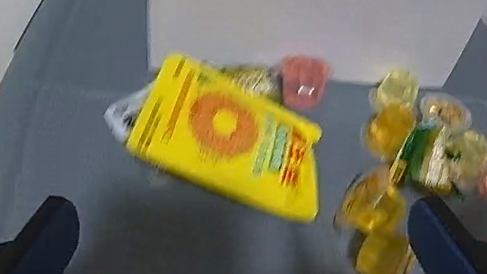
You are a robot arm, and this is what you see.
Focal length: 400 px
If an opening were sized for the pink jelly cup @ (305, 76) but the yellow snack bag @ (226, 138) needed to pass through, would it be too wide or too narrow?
too narrow

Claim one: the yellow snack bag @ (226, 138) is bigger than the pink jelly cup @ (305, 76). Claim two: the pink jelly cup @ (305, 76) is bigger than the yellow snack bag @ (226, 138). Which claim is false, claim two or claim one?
claim two

